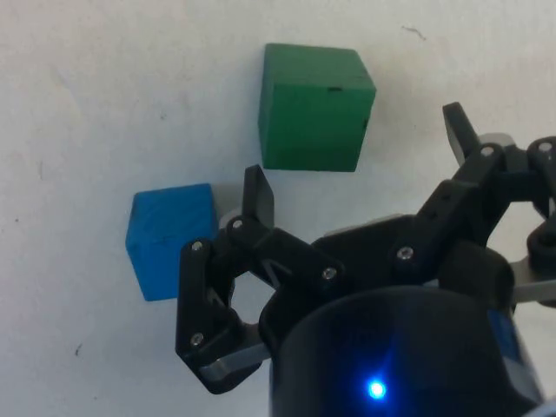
Prompt: Length of the straight line joining the surface at (145, 63) and the surface at (157, 211), in centimetres?
Response: 8.6

Prompt: Checking: how far is the surface at (145, 63) from my camera right now, in centimetres?
Response: 28.3

Prompt: Say which is more distant from the camera: the surface at (3, 307) or the surface at (157, 211).
Response: surface at (3, 307)

Prompt: Say whether the surface at (108, 270) is located less than 62 cm from the camera that shot this. Yes or no?
Response: Yes

